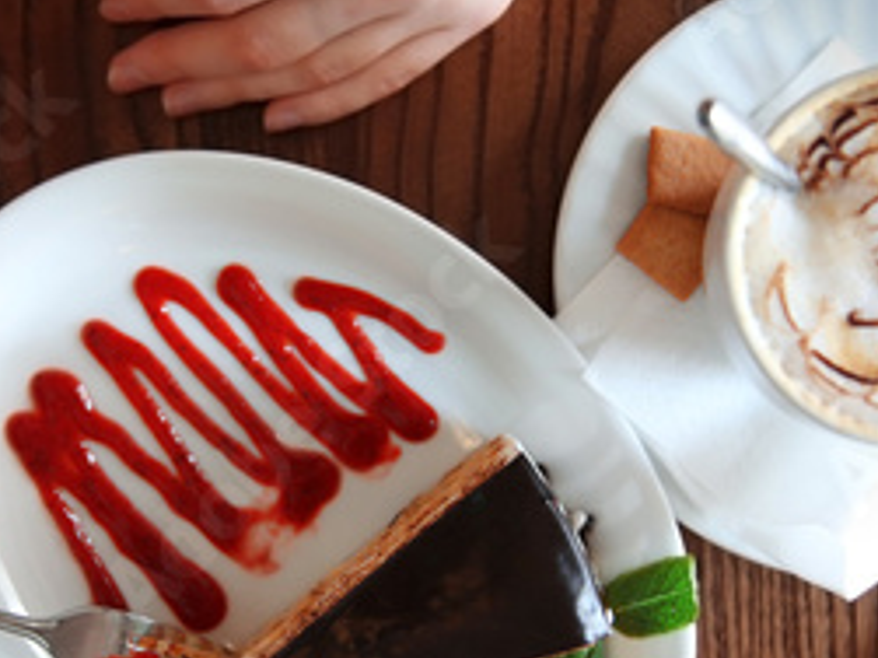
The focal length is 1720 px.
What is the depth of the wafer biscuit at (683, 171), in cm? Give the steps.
Edges: (647, 151), (730, 172)
Real size parallel to the image plane ≈ 2.3 cm
Apparent size = √((730 − 647)² + (172 − 151)²) = 86 px
Distance = focal length × real size / apparent size = 1720 × 2.3 / 86 = 46.0 cm
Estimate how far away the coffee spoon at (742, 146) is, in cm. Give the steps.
Edges: (699, 103), (796, 193)
Real size parallel to the image plane ≈ 3.2 cm
Apparent size = √((796 − 699)² + (193 − 103)²) = 132 px
Distance = focal length × real size / apparent size = 1720 × 3.2 / 132 = 41.7 cm
